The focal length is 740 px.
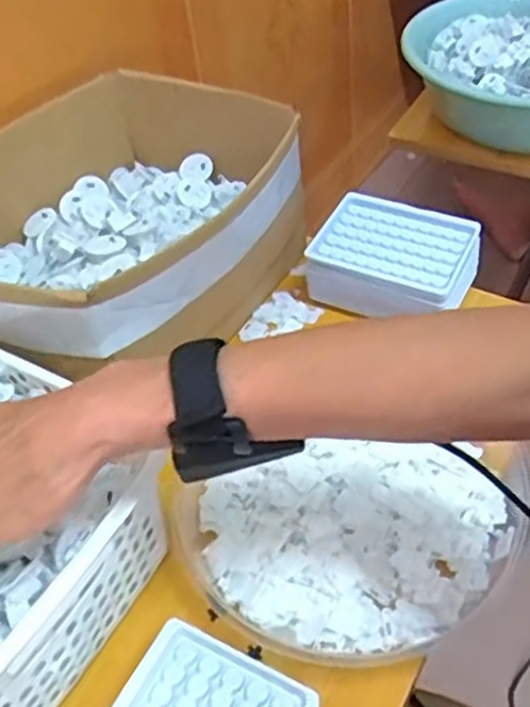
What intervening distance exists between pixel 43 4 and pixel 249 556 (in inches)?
23.96

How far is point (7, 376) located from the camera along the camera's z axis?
50.2cm

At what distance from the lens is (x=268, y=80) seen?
1183 millimetres

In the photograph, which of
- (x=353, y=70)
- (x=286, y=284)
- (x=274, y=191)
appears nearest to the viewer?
(x=274, y=191)

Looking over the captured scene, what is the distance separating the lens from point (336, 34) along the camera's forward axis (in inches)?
50.47

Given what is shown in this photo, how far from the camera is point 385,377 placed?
1.053ft

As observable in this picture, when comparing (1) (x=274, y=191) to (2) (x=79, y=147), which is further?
(2) (x=79, y=147)

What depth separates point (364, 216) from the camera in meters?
0.66

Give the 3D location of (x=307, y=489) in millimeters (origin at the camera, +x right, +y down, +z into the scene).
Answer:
(30, 91, 511)

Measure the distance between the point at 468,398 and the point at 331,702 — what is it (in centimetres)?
23.4

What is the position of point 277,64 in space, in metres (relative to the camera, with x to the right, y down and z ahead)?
(0.020, -0.476, 1.176)

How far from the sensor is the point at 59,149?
724 millimetres

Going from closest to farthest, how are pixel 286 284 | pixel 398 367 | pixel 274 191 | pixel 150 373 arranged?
pixel 398 367 < pixel 150 373 < pixel 274 191 < pixel 286 284

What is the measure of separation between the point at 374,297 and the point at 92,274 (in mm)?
233

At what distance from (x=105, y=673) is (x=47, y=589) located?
10.0 cm

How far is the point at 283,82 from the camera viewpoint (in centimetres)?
121.1

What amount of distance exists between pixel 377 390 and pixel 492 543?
21.8cm

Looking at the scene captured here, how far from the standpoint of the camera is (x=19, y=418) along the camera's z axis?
0.38 m

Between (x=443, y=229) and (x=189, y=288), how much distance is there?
0.24m

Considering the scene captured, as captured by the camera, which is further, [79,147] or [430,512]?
[79,147]

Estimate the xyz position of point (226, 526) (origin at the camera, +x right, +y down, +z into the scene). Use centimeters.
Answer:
(-2.4, 11.3, 50.6)

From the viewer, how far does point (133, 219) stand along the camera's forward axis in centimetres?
64.1

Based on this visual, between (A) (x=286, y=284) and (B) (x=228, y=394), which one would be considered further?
(A) (x=286, y=284)
